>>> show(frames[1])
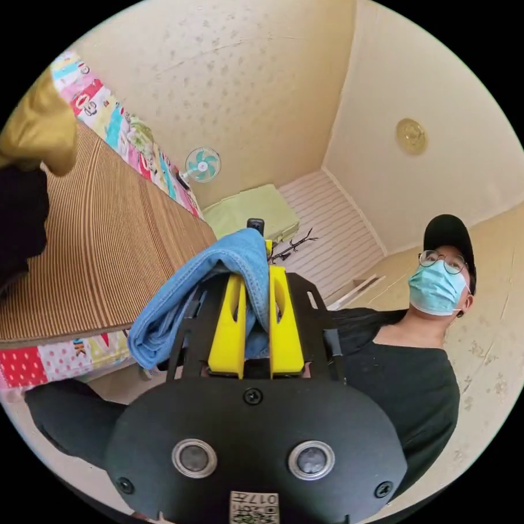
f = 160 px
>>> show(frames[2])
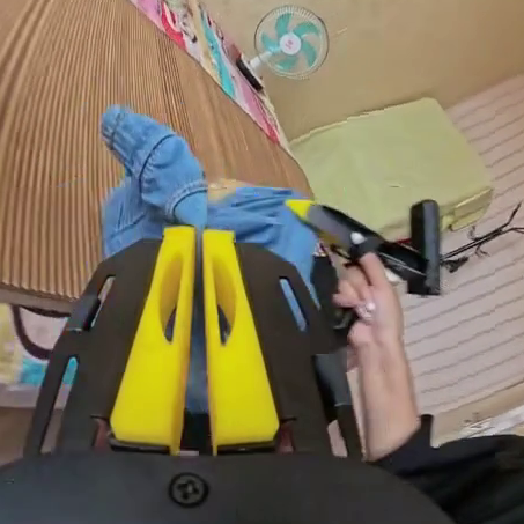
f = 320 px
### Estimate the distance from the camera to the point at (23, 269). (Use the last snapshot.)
about 0.24 m

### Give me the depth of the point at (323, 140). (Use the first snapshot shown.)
about 2.12 m

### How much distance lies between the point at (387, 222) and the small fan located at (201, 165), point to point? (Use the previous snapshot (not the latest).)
about 2.90 m

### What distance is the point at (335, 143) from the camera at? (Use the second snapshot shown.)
about 2.25 m

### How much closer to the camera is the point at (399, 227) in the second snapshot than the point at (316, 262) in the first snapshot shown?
0.65 m

